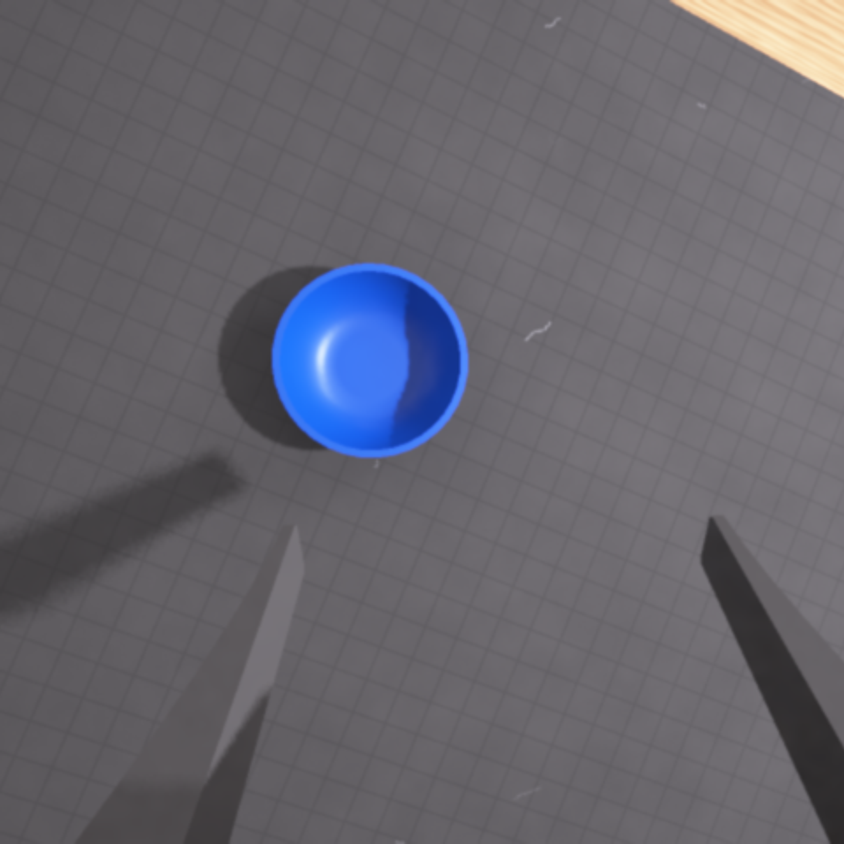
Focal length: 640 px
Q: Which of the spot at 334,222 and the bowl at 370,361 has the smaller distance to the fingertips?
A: The bowl.
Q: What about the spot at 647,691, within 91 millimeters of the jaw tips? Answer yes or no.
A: No.
